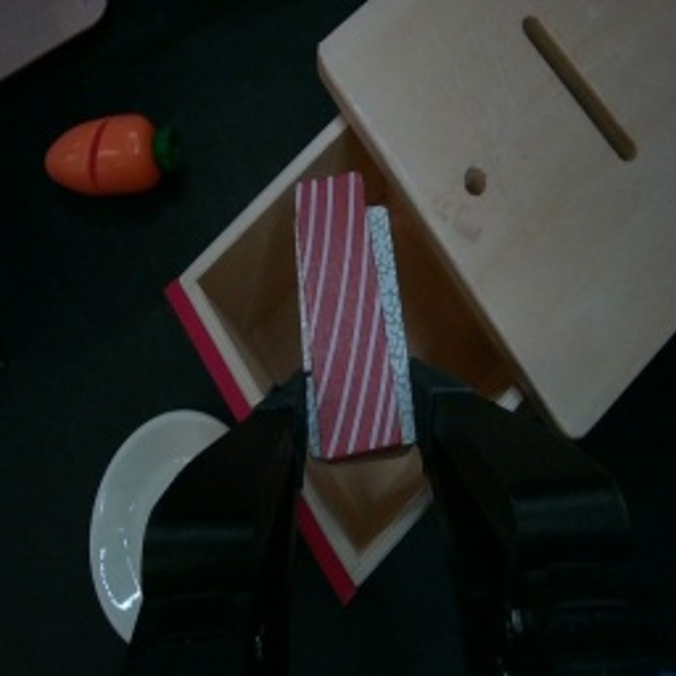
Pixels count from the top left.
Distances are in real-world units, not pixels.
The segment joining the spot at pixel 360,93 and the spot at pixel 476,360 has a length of 0.134 metres.
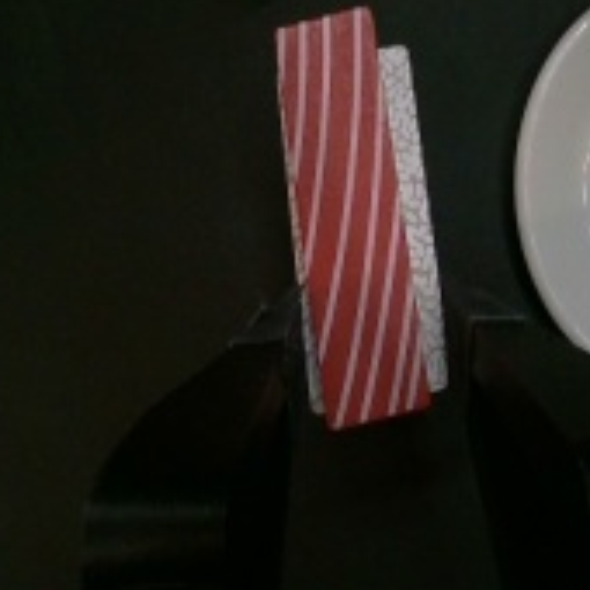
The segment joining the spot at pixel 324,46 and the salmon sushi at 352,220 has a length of 0.033 metres.
